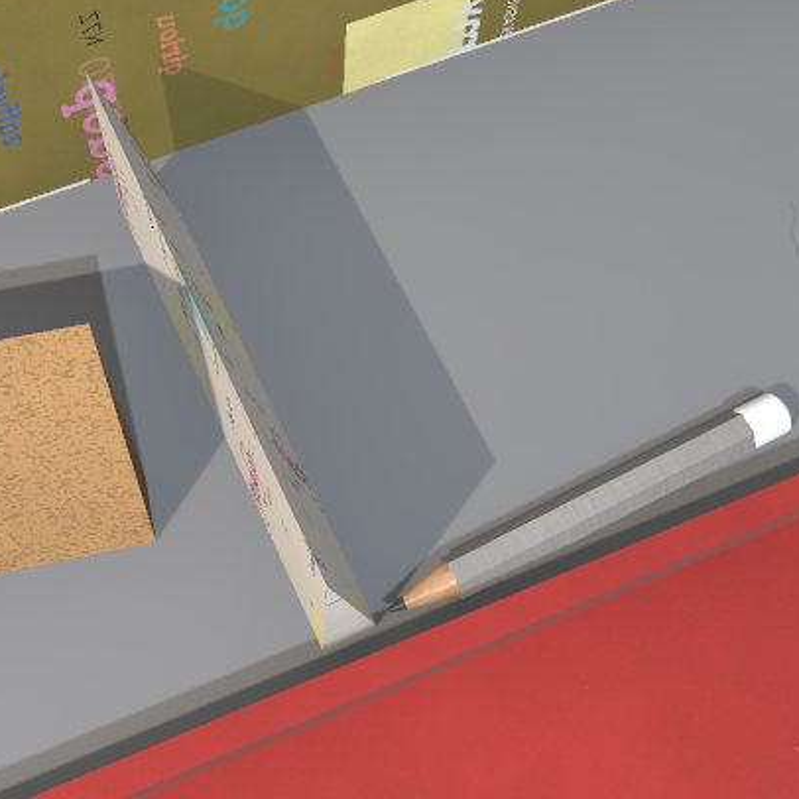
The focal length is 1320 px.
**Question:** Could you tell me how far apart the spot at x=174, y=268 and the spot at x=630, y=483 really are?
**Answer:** about 0.11 m

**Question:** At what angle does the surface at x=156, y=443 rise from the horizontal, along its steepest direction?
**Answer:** about 0°

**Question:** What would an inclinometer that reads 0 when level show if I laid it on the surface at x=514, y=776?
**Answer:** about 0°

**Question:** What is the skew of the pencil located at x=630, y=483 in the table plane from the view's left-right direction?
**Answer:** about 28°

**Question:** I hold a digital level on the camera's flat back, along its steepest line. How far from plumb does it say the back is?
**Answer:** about 69°

